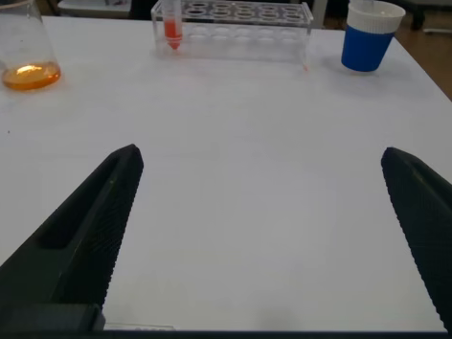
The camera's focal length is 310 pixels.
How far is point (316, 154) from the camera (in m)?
0.345
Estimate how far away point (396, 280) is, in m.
0.242
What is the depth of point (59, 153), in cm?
33.1
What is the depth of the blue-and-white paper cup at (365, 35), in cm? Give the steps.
Actual span ≈ 6.3 cm
Edges: (346, 32), (390, 39)
Span in pixels = √((390 - 346)² + (39 - 32)²) = 45 px
Depth = focal length · actual span / span in pixels = 310 · 6.3 / 45 = 43.4 cm
